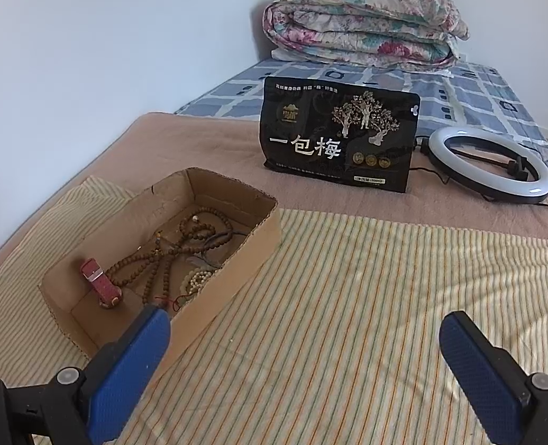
Operator: What is the depth value of the point at (109, 57)? A rough figure will do. Answer in a sentence.
Robot: The point at (109, 57) has a depth from the camera of 23 in.
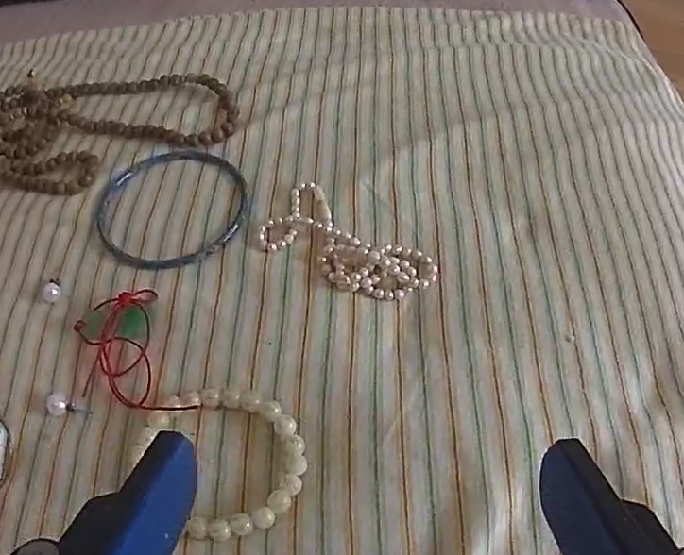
Operator: What is the depth value of the point at (82, 418)? A rough figure will do. Answer in a sentence.
Robot: The point at (82, 418) has a depth from the camera of 8 in.
